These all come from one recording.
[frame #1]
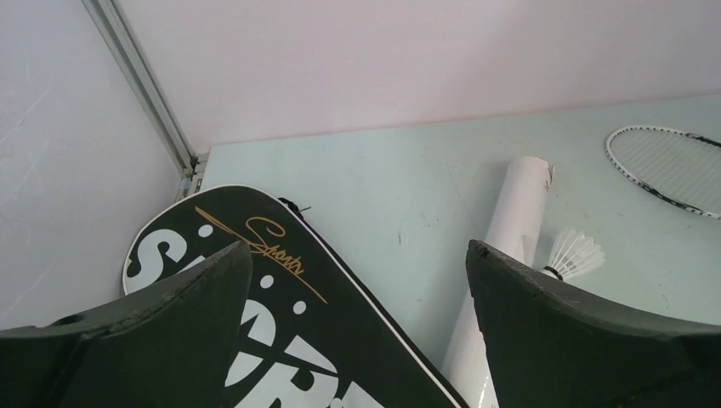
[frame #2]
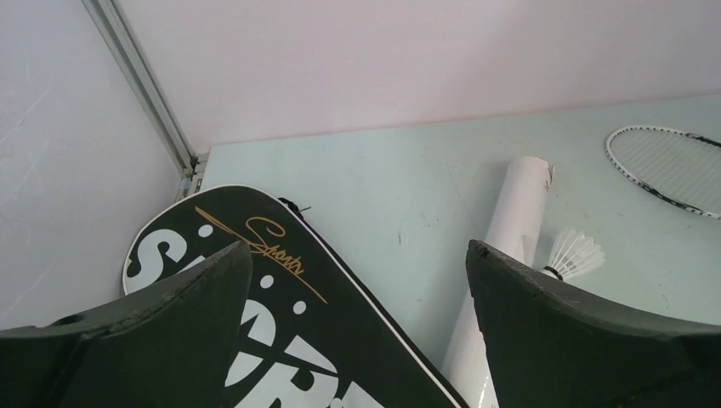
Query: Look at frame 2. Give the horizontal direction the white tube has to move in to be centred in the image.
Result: left
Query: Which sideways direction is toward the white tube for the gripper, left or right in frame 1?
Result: right
